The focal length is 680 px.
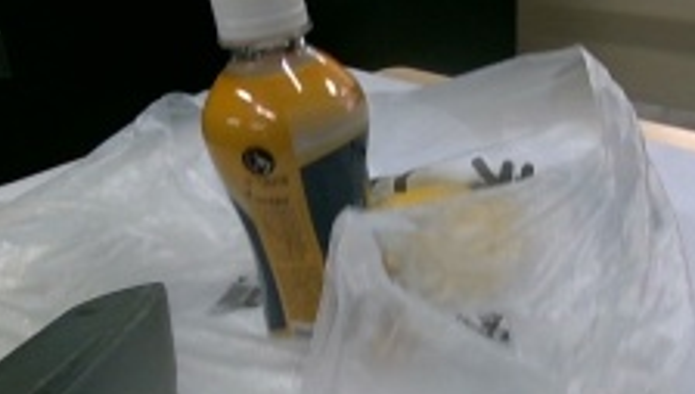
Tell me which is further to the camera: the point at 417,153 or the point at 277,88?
the point at 417,153

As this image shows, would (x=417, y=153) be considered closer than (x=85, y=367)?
No

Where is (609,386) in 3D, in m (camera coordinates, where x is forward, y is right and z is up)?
(0.256, 0.106, -0.076)

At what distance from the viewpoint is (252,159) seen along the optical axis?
0.234 m

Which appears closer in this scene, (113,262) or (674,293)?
(674,293)

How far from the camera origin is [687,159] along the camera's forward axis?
45.2cm

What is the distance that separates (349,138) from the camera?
0.787 ft

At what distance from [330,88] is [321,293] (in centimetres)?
7.7

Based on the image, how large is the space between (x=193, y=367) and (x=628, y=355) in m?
0.192

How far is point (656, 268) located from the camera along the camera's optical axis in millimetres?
320

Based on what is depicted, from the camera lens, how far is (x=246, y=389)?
0.291 metres

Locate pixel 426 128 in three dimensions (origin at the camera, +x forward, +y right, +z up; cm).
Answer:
(54.4, 6.4, 5.4)

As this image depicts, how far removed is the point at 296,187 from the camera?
237mm

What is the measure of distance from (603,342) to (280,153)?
16.0 centimetres

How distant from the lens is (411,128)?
55.3 centimetres

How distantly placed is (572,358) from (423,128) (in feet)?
1.004

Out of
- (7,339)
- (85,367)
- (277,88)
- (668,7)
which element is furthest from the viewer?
(668,7)

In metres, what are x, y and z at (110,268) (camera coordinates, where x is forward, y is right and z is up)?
(0.420, -0.140, -0.043)

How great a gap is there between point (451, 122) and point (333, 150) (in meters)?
0.321

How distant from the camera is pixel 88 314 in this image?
8.4 cm

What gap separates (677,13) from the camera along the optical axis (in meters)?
1.567

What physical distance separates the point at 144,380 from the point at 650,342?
0.255 metres

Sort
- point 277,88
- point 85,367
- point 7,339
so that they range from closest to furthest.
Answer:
point 85,367 < point 277,88 < point 7,339
